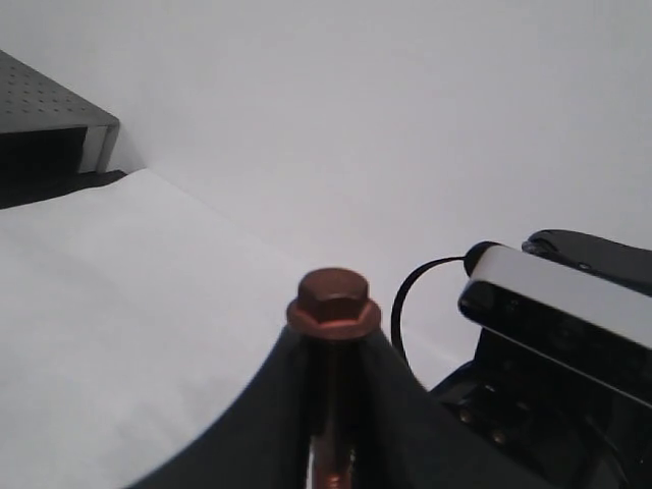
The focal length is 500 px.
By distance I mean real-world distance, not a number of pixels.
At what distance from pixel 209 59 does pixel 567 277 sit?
603 millimetres

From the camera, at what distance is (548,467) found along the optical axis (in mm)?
167

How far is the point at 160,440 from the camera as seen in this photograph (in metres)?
0.370

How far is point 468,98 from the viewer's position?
0.575 meters

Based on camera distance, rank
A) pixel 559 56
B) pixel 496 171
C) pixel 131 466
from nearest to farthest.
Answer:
pixel 131 466 → pixel 559 56 → pixel 496 171

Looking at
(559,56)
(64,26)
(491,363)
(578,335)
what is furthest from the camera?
(64,26)

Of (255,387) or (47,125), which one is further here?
(47,125)

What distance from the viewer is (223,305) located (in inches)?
21.60

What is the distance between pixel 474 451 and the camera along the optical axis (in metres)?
0.068

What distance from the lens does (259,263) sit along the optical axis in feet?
2.180

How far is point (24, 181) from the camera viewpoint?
613mm

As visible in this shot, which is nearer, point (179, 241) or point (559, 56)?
point (559, 56)

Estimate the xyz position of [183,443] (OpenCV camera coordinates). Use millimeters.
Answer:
(-106, 164, 377)

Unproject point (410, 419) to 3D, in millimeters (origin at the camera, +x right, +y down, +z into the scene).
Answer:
(13, 30, 77)

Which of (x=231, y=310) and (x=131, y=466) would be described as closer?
(x=131, y=466)

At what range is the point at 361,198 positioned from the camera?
652 mm

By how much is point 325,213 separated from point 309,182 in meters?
0.046

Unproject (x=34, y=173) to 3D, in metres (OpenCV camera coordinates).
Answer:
(-0.361, -0.061, 0.626)

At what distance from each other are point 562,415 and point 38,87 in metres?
0.752

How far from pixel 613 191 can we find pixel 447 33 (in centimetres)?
25.1

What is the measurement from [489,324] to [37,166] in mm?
620

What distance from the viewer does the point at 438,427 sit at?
0.074 m

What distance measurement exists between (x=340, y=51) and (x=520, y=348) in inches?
19.48
